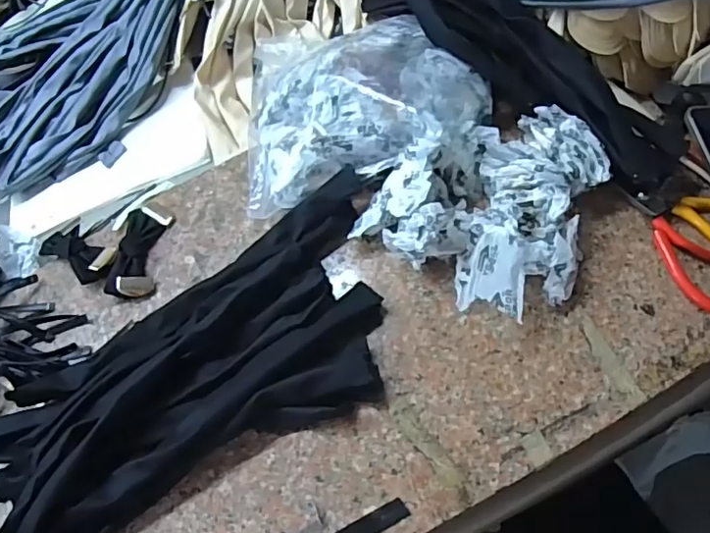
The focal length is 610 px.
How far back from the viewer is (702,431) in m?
0.97

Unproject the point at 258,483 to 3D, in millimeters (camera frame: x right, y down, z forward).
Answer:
(-67, 139, 377)

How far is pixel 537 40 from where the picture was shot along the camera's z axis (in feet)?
1.51

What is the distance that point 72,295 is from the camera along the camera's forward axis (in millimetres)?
464

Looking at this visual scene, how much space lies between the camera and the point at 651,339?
0.39m

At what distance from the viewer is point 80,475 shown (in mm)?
352

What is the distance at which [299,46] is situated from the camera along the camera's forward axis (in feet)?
1.83

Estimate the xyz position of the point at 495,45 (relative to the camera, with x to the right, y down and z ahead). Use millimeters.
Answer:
(109, -189, 476)

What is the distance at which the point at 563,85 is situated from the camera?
44.2 cm

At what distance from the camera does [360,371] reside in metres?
0.39

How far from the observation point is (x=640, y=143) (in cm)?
42.1
